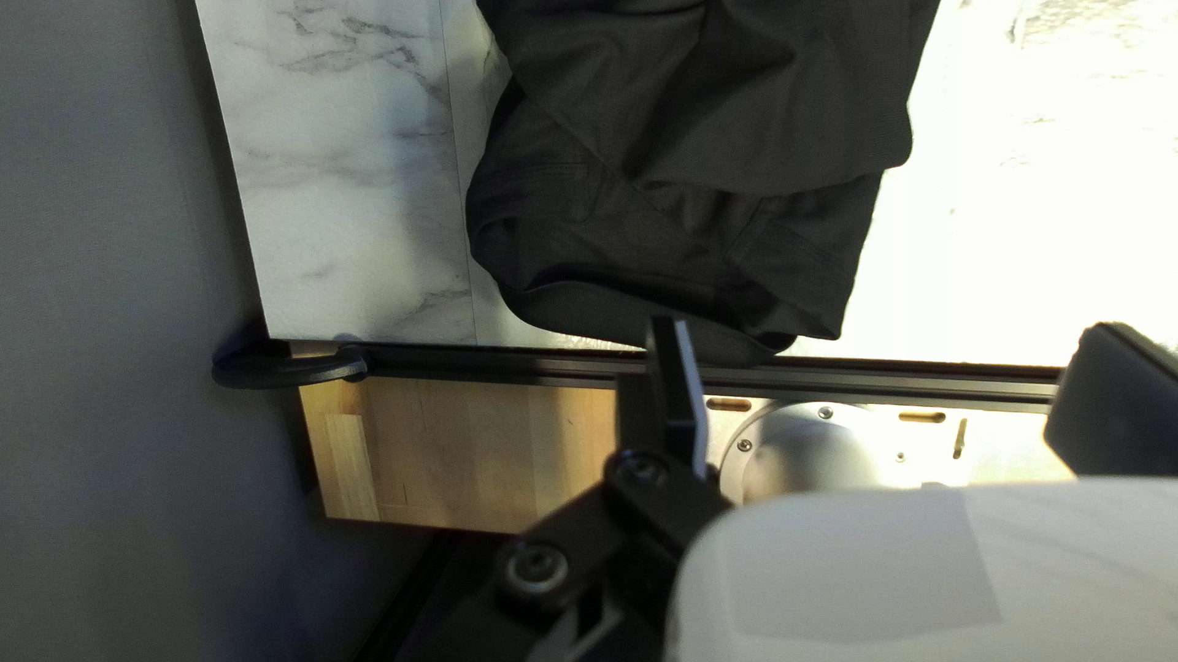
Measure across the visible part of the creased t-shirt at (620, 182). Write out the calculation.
True span ~ 21.4 cm
Opposite edges: (472, 182), (878, 182)
Apparent span = 878 - 472 = 406 px
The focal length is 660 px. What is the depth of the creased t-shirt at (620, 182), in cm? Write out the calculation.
Distance = focal length * true span / apparent span = 660 * 21.4 / 406 = 34.8 cm
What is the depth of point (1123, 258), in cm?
35.8
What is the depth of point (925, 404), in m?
0.400
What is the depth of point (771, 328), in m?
0.357
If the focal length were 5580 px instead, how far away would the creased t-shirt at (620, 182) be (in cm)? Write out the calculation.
Distance = focal length * true span / apparent span = 5580 * 21.4 / 406 = 294.1 cm
